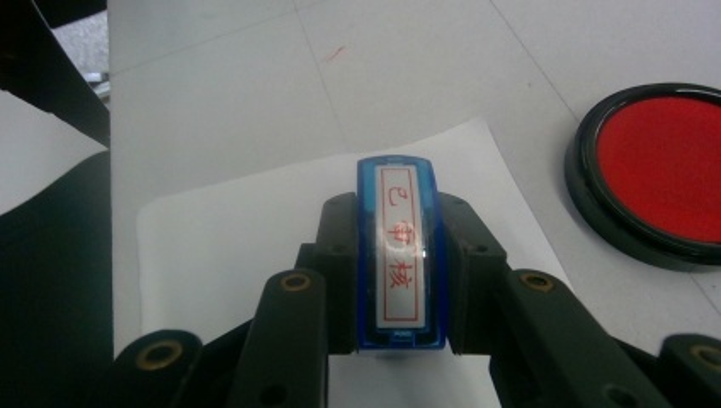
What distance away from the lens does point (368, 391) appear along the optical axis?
0.119m

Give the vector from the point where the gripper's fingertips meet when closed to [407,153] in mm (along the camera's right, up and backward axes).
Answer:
(11, 27, -40)

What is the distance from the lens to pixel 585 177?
0.127 metres

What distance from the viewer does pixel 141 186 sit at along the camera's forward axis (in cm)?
16.5

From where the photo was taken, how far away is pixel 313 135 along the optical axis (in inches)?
6.42

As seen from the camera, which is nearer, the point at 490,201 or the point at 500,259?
the point at 500,259

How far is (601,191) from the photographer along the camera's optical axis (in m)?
0.123

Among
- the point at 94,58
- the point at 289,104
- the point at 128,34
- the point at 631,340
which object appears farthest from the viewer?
the point at 94,58

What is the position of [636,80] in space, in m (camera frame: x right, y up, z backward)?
(0.115, 0.051, -0.153)

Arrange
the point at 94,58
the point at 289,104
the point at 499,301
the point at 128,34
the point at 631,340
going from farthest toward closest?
the point at 94,58 → the point at 128,34 → the point at 289,104 → the point at 631,340 → the point at 499,301

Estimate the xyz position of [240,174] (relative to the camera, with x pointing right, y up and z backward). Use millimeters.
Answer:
(-52, 13, -160)

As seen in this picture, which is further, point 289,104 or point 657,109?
point 289,104

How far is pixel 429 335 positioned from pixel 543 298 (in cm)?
2.6

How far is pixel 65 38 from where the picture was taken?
1.249m

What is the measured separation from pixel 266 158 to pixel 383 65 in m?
0.070

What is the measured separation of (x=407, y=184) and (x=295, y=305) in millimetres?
39

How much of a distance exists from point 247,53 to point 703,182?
197 millimetres

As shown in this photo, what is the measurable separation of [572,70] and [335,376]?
15.6cm

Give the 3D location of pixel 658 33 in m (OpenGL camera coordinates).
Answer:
(0.131, 0.074, -0.160)

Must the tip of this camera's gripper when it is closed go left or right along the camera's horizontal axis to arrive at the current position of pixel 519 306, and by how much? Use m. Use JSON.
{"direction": "right", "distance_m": 0.019}

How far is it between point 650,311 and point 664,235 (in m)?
0.025

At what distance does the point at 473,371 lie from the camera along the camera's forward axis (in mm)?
118

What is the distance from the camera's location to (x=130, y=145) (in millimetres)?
176

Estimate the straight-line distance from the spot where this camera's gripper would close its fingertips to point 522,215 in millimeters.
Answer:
56

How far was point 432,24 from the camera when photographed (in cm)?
18.0

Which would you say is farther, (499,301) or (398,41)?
(398,41)

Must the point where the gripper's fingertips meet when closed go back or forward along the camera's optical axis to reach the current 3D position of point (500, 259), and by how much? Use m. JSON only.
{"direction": "back", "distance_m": 0.039}
